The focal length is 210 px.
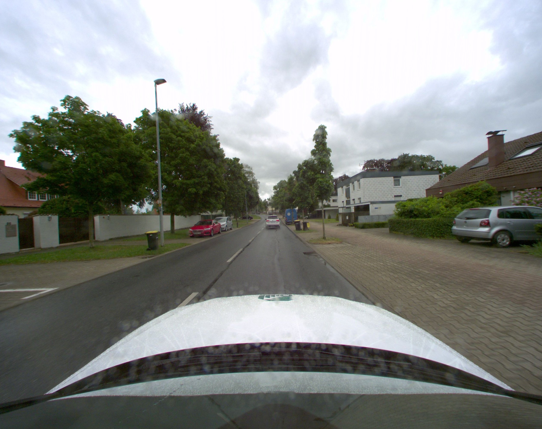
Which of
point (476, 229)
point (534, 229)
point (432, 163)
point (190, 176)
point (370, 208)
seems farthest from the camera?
point (432, 163)

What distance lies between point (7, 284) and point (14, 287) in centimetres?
67

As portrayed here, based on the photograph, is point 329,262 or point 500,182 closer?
point 329,262

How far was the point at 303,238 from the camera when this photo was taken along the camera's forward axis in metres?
14.1

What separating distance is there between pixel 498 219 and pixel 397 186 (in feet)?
85.2

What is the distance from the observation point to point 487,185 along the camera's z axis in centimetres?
1157

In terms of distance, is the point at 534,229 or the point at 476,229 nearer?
the point at 534,229

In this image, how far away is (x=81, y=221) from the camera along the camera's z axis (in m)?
15.3

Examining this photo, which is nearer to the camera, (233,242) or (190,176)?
(233,242)

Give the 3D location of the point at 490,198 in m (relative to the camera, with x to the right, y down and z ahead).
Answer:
(12.34, -0.91, 11.61)

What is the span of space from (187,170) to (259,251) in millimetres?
11258

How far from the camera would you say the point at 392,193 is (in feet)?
99.6

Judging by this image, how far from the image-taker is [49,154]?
8672 mm

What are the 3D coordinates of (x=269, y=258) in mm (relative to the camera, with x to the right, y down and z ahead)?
(-42, 1577, 7556)

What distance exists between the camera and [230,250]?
9.54 metres

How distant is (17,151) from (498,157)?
25.5 m

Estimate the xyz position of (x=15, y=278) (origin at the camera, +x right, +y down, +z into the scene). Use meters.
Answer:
(-7.09, 1.74, 5.82)

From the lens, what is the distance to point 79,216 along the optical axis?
55.8 ft

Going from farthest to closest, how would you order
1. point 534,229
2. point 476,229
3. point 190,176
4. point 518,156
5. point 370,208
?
1. point 370,208
2. point 190,176
3. point 518,156
4. point 476,229
5. point 534,229

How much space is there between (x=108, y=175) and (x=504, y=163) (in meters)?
23.3

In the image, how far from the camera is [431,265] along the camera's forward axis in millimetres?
5468

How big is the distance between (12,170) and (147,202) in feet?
80.3

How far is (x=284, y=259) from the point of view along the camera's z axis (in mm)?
7378
